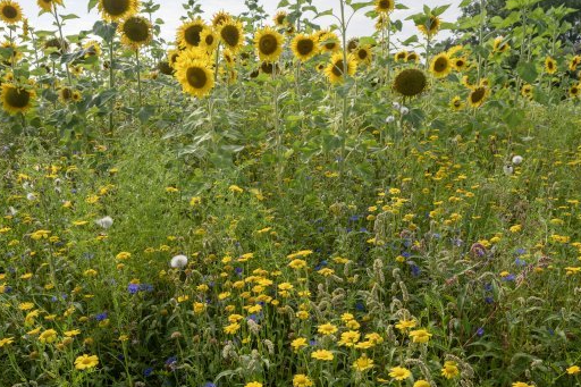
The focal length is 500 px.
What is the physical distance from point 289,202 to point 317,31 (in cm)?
385

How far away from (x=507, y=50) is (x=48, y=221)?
6.43 metres

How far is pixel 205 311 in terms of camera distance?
7.44 feet

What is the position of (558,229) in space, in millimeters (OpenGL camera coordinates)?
(1859, -255, -3511)

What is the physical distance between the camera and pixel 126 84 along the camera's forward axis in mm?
6612

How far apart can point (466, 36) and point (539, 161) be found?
5.60 feet

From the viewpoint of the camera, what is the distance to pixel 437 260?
2.41m

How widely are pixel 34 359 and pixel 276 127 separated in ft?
8.64

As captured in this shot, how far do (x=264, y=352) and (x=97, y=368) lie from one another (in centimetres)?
76

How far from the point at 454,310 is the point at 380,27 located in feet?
16.1

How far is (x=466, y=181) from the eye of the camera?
13.7 ft

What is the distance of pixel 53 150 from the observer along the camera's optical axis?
512cm

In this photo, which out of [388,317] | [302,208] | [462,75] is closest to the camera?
[388,317]

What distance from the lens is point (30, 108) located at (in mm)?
5294

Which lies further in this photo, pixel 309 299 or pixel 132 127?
pixel 132 127

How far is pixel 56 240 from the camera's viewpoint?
264 cm

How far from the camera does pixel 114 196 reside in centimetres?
358

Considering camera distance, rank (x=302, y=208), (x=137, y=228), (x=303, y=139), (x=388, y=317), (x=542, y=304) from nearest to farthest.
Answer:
1. (x=388, y=317)
2. (x=542, y=304)
3. (x=137, y=228)
4. (x=302, y=208)
5. (x=303, y=139)

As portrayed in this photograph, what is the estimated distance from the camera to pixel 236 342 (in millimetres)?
2215

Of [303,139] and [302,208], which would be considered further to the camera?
[303,139]

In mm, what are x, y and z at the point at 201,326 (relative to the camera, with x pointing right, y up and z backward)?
(-383, -570, -2111)

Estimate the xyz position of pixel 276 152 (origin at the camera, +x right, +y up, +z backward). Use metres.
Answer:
(-0.13, 0.36, -4.43)

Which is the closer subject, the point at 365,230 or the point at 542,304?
the point at 542,304
